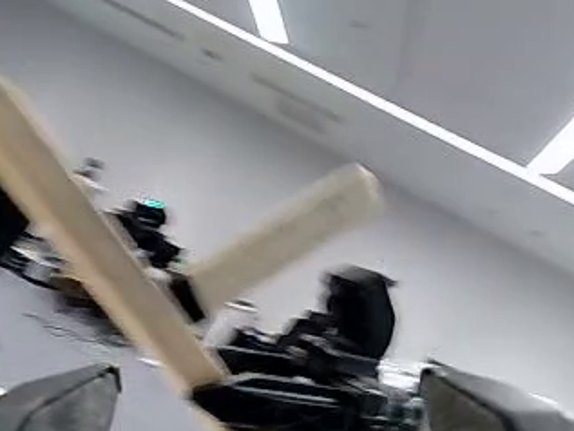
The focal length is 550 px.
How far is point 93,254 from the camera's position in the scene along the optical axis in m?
0.228

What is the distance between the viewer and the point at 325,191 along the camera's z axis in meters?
0.318

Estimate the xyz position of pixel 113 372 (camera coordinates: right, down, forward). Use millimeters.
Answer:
(-31, 27, 92)

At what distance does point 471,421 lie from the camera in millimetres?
75

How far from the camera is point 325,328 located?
0.297 metres

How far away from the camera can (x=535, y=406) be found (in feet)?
0.231

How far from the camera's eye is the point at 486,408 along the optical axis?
2.82 inches

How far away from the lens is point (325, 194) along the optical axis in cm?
31.7

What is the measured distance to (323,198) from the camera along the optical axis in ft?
1.036

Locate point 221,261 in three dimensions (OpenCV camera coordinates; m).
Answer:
(-0.035, 0.025, 0.297)

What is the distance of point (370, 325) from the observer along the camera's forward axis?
285 millimetres

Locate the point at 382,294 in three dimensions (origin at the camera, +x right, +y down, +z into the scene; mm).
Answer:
(52, 43, 298)
